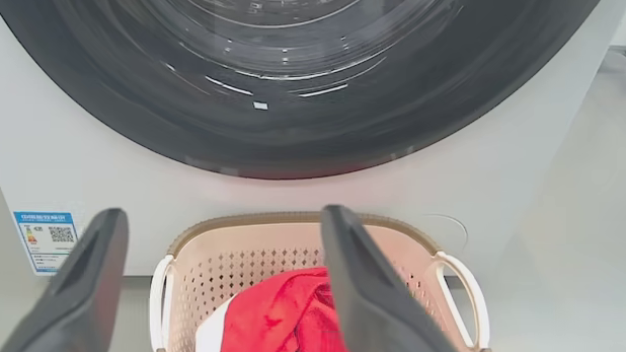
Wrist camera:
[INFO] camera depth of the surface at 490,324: 73.6 cm
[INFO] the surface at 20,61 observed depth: 42.2 cm
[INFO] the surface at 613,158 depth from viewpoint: 110.3 cm
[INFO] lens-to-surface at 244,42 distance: 46.1 cm
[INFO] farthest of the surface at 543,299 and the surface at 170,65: The surface at 543,299
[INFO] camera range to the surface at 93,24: 40.1 cm
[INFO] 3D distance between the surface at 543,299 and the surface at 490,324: 11.6 cm
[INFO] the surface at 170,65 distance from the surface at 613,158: 98.4 cm
